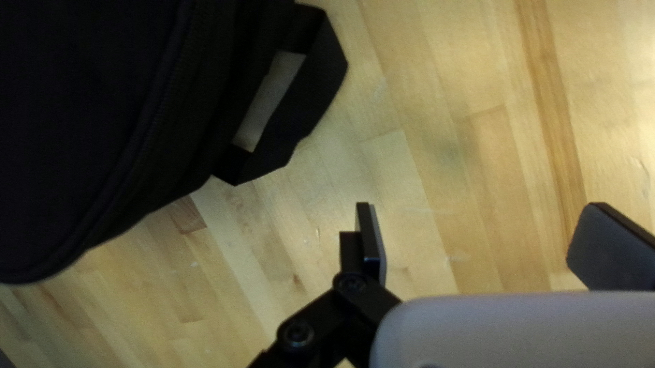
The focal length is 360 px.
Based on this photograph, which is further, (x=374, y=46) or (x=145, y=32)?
(x=374, y=46)

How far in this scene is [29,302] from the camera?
391 millimetres

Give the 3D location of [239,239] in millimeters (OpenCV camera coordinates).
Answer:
(-68, 38, 282)

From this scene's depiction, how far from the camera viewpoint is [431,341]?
0.070m

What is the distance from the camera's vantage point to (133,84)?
139 mm

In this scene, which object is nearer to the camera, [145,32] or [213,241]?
[145,32]

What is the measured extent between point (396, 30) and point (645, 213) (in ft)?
0.567

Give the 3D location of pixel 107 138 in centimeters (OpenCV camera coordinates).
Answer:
(-8.8, -2.1, 14.5)

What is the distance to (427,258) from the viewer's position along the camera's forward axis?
0.247m

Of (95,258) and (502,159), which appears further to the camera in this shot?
(95,258)

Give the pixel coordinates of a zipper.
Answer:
(176, 75)

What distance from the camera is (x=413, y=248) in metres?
0.247

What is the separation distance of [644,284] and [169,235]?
29.8 cm

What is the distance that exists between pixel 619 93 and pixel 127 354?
47.2cm

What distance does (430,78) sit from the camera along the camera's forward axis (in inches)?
7.92

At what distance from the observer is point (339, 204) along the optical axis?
0.248 metres

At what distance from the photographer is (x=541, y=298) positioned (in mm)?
78

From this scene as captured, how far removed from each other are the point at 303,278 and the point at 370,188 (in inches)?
3.77
